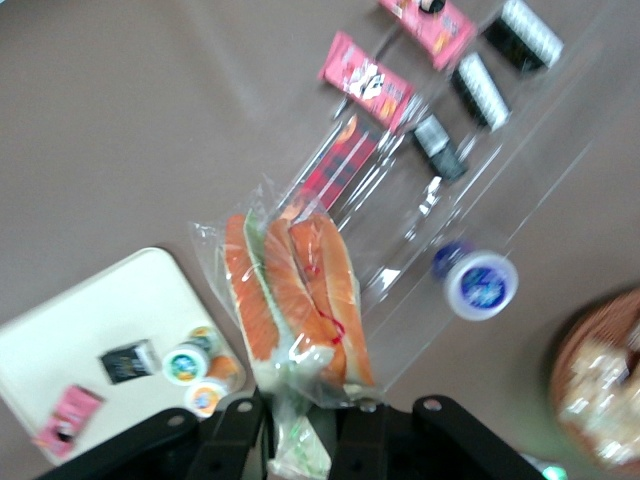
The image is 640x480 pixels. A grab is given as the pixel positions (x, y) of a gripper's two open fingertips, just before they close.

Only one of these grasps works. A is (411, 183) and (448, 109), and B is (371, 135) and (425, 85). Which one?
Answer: A

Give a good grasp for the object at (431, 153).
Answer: [[412, 166], [453, 135]]

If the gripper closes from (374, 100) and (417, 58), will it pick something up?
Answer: No

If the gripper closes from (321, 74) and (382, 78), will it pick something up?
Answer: No

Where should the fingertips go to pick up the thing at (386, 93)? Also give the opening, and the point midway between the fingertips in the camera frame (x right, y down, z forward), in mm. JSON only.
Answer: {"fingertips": [[348, 109], [381, 61]], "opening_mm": 71, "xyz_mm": [52, -198, 490]}

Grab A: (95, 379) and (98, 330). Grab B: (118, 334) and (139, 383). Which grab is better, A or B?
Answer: B

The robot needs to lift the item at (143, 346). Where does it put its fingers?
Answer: [[132, 332], [134, 383]]

